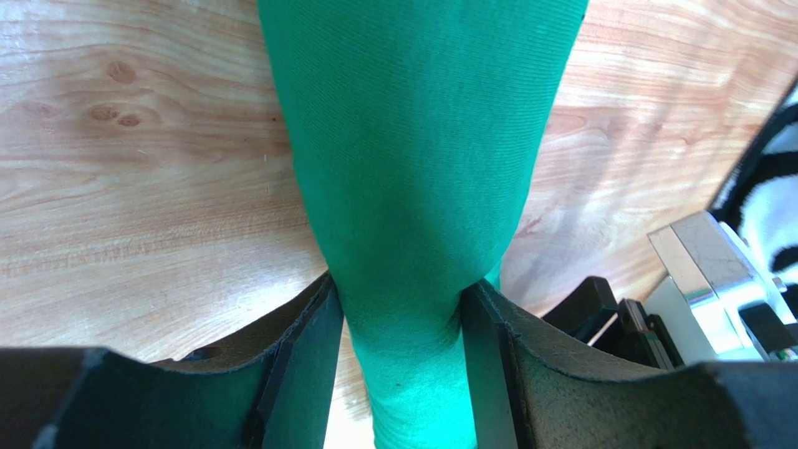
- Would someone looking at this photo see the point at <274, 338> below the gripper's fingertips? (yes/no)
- Yes
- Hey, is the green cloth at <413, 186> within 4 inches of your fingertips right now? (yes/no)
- Yes
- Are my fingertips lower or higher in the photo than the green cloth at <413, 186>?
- Lower
